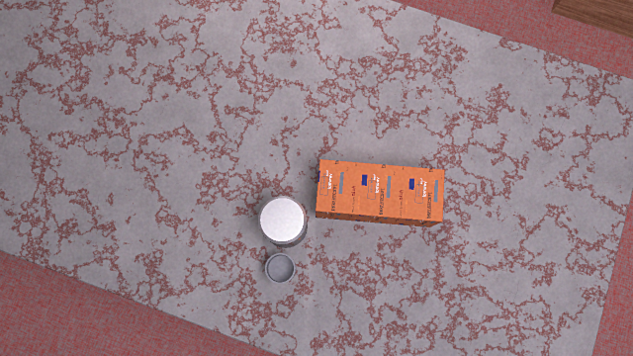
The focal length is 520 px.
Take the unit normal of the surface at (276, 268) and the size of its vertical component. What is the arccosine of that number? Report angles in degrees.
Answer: 0
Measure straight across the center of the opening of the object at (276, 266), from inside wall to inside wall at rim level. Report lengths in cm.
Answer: 4.4
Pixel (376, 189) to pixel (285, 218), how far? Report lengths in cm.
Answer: 14.9
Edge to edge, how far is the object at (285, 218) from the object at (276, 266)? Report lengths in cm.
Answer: 1.0
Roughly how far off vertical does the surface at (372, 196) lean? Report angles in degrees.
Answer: 90
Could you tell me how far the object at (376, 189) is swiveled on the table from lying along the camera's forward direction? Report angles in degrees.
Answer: 86
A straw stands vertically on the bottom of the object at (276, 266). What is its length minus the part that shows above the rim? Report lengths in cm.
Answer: 2.8
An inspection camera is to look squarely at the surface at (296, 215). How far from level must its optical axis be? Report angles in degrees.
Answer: 90
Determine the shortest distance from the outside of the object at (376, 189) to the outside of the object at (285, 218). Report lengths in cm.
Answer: 1.6
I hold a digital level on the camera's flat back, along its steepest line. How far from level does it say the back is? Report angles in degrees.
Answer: 11
